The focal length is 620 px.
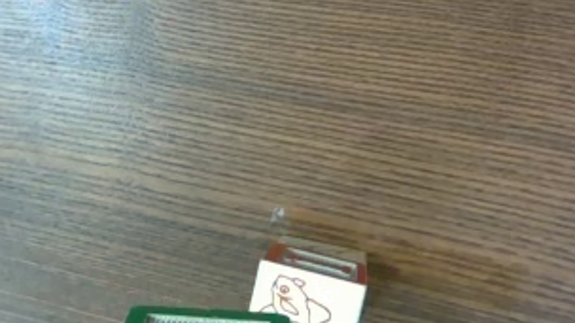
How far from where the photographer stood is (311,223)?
0.230m

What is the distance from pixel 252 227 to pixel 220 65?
62 mm

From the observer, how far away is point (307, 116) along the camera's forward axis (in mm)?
228

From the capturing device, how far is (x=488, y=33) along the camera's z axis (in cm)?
22.0

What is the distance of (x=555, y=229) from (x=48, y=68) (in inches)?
7.75

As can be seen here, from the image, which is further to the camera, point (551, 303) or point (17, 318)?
point (17, 318)

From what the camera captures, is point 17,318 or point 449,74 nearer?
point 449,74

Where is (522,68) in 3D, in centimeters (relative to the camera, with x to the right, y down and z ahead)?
(7.8, -3.1, 22.0)

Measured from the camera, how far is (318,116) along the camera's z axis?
22.8cm

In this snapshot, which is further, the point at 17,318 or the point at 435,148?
the point at 17,318

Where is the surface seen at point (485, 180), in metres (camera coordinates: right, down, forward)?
(0.067, 0.007, 0.223)

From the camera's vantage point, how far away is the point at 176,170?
0.234m

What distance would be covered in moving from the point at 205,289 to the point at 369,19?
0.117m

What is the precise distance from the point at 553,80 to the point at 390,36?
0.181 feet

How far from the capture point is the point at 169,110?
234mm

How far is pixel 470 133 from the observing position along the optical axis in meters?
0.223

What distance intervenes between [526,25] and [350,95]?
0.202ft

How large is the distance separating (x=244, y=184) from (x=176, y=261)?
0.041m

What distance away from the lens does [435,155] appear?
224mm

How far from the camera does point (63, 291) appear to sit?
9.51 inches

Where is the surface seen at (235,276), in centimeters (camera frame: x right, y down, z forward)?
(-2.1, 4.4, 23.3)
